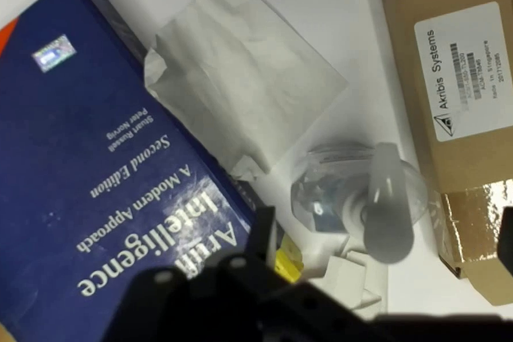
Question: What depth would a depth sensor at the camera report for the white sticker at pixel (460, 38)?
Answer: 261mm

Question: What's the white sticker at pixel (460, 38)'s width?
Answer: 52mm

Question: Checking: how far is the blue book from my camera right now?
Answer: 276mm

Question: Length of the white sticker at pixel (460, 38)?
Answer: 77mm

